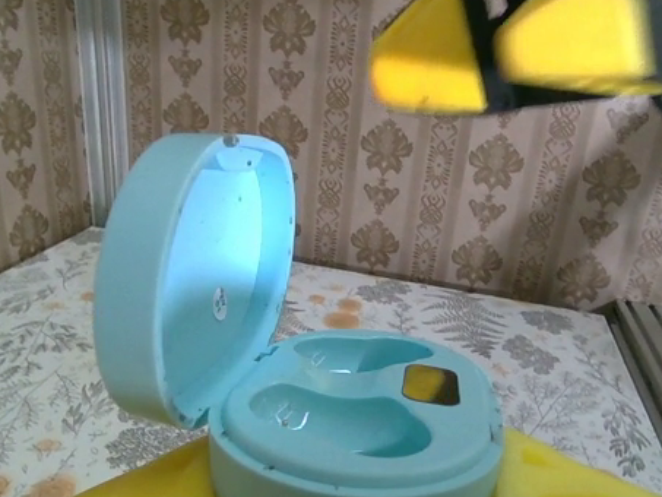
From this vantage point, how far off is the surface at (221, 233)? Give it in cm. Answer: 8.7 centimeters
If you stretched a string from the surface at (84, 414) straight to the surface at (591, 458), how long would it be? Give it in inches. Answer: 16.2 inches
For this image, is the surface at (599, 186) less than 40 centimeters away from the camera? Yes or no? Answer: no
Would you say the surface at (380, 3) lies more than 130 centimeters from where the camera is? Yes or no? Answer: no
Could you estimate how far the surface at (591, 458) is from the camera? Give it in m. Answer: 0.452 meters
